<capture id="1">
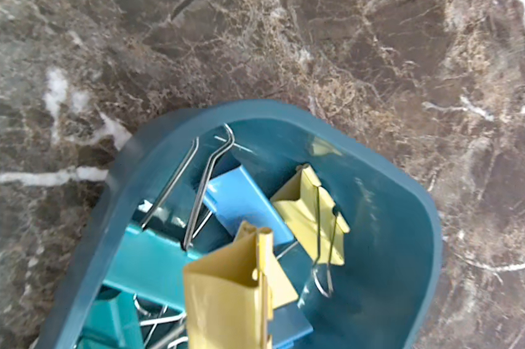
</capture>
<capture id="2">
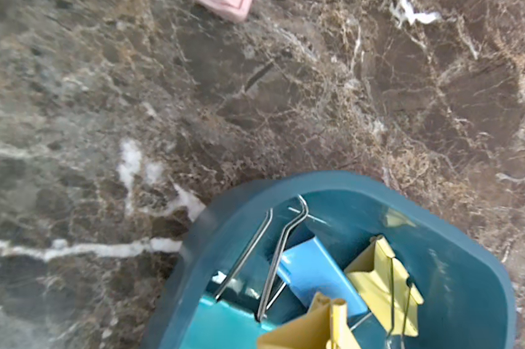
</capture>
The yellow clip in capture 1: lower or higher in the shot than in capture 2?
higher
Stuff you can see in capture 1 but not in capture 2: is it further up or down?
down
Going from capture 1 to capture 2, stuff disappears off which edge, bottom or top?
bottom
